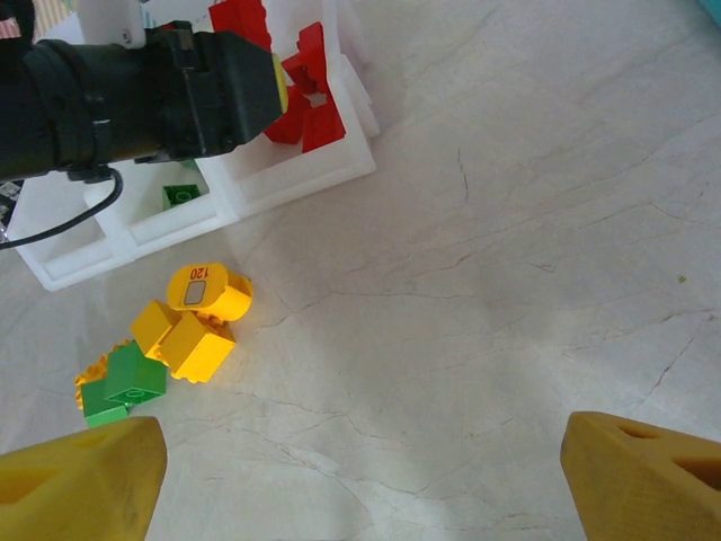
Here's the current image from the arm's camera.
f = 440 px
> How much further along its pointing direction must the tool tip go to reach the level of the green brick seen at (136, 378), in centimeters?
19.6
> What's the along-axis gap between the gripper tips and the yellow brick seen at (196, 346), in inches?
7.6
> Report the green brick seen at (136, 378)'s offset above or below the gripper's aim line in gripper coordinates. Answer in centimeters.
down 14.8
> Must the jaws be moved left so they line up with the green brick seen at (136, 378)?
yes
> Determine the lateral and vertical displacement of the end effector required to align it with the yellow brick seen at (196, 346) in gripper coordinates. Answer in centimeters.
left 11.6; down 11.5
